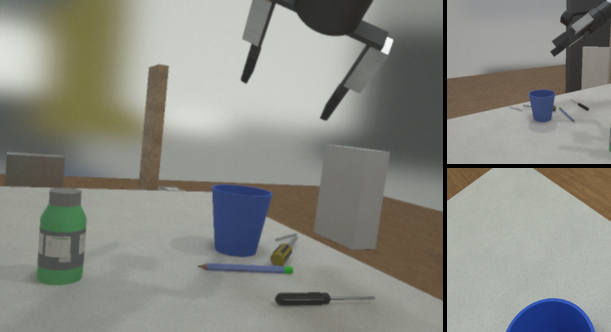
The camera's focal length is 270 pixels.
depth from camera for point (x=540, y=311)
A. 55.3 cm B. 25.7 cm C. 12.0 cm
B.
Estimate depth: point (x=455, y=270).
A. 72.5 cm B. 44.3 cm
B.
Point (x=600, y=299) nearer to the lens than point (x=602, y=198)?
A. Yes B. No
A.
How much distance separates the camera from point (x=491, y=255)?
A. 5.2 cm B. 21.2 cm C. 43.0 cm D. 10.5 cm
C.
Could you check which is nearer to the camera, point (x=610, y=190) or point (x=489, y=291)?
A. point (x=489, y=291) B. point (x=610, y=190)
A.
Estimate how far point (x=455, y=270) lies from point (x=540, y=311) in the physical scene.
A. 22.8 cm B. 10.7 cm
A.
